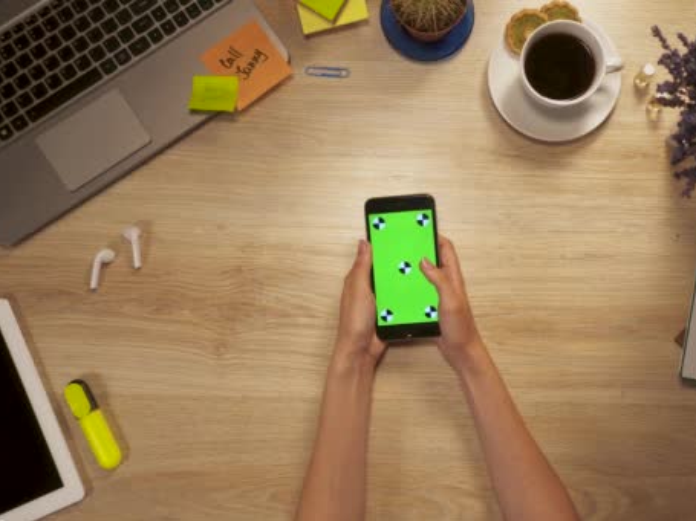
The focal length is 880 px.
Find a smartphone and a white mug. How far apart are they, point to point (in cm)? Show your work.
Smartphone: pixel (401, 265), depth ≈ 91.6 cm
White mug: pixel (591, 45), depth ≈ 85.6 cm
Offset across the image ≈ 28.4 cm
Depth offset = 91.6 - 85.6 = 6.0 cm
Distance = sqrt(offset across the image^2 + depth offset^2) = sqrt(28.4^2 + 6.0^2) = 29.0 cm
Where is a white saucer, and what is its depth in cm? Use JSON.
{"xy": [540, 113], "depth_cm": 90.9}
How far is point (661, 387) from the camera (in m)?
0.92
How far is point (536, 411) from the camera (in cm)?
91.7
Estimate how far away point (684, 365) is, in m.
0.91
